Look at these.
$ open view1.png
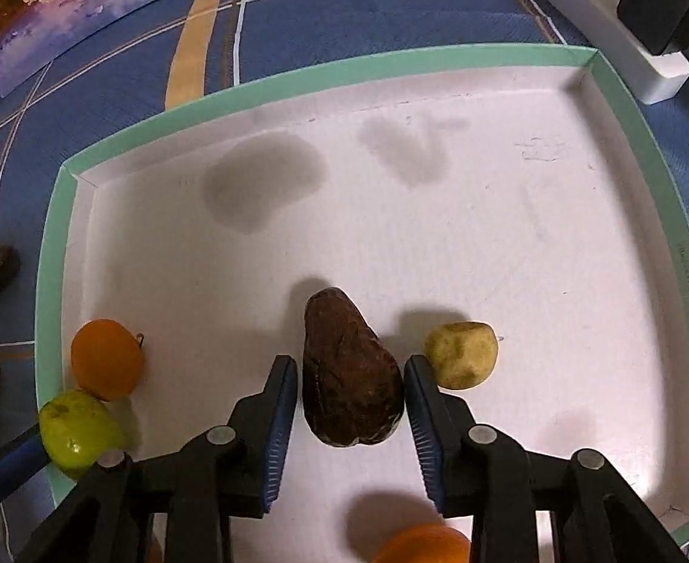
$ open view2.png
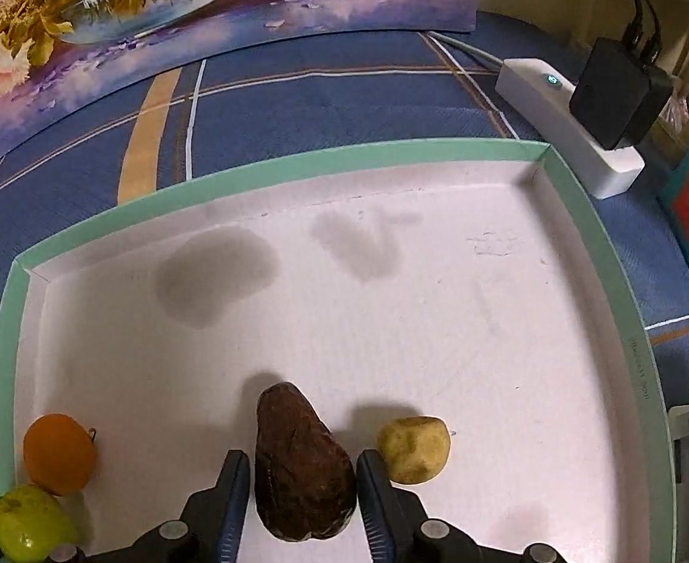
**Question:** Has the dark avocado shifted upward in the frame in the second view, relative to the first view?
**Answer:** No.

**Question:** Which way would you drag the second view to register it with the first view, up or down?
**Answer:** Up.

